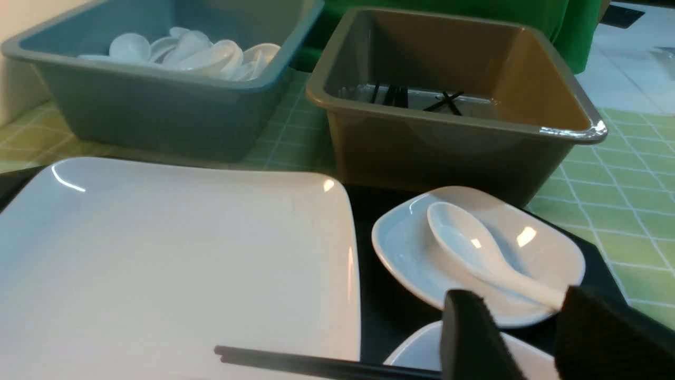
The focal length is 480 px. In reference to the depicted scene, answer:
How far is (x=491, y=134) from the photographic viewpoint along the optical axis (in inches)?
12.48

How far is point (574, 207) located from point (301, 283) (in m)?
0.270

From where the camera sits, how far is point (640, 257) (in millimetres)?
372

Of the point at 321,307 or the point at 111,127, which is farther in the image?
the point at 111,127

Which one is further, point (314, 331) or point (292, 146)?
point (292, 146)

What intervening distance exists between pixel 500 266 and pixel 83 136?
356mm

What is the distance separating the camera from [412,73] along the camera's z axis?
1.916ft

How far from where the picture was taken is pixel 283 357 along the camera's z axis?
0.822ft

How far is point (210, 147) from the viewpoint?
1.304 ft

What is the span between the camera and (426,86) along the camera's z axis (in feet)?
1.941

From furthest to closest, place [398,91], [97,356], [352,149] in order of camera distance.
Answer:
[398,91] → [352,149] → [97,356]

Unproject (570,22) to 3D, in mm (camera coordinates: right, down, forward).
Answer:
(284, -224, 611)

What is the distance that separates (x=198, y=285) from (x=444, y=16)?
41.4 centimetres

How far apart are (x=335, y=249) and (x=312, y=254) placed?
16 mm

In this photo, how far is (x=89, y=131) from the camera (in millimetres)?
402

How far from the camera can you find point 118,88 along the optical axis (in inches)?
13.76

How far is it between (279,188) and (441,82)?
30.9cm

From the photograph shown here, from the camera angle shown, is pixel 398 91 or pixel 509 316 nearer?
pixel 509 316

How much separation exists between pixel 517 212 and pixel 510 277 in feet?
0.218

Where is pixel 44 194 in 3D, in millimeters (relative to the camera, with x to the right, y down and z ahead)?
(-214, -3, 340)

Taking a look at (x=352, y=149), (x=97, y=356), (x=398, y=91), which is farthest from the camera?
(x=398, y=91)

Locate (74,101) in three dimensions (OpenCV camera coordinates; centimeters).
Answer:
(-21.0, -7.5, 37.1)

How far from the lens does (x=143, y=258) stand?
0.308 meters
